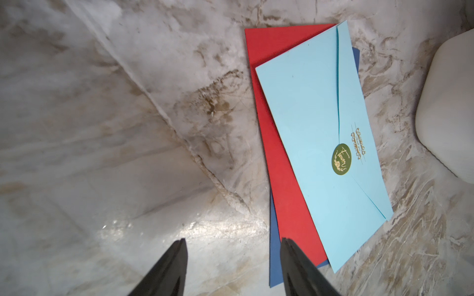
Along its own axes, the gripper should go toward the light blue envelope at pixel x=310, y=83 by 7.2 cm to the right and 7.2 cm up.
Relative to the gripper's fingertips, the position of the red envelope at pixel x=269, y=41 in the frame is higher.
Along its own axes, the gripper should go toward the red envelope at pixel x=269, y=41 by 2.9 cm to the right and 10.3 cm up.
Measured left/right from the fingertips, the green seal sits 11.8 cm to the right.
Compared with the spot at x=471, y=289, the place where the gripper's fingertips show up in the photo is higher.
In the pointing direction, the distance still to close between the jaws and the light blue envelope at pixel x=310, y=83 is 10.6 cm.
